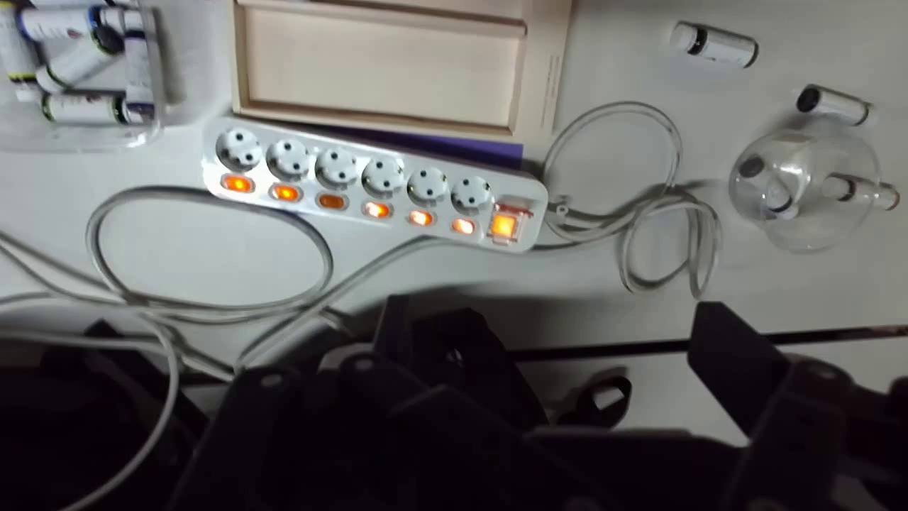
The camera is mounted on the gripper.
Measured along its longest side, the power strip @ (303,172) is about 314 millimetres.
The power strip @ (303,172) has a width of 75 millimetres.
